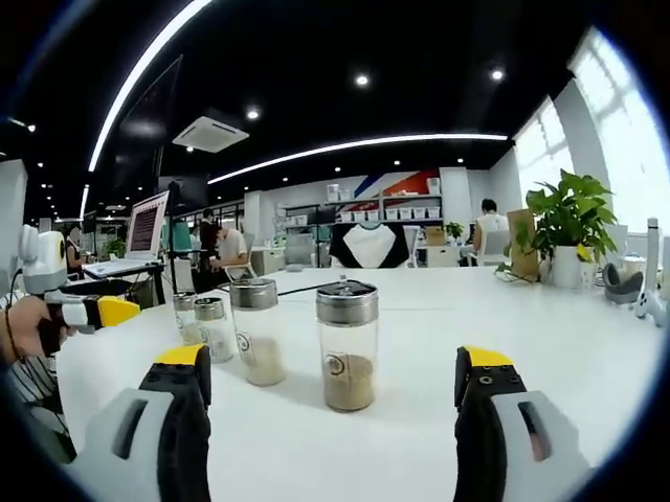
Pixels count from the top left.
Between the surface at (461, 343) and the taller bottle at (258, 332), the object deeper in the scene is the surface at (461, 343).
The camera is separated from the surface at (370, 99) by 258.3 cm.
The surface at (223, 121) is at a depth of 228.2 cm.
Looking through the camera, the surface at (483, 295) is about 47.8 cm away.
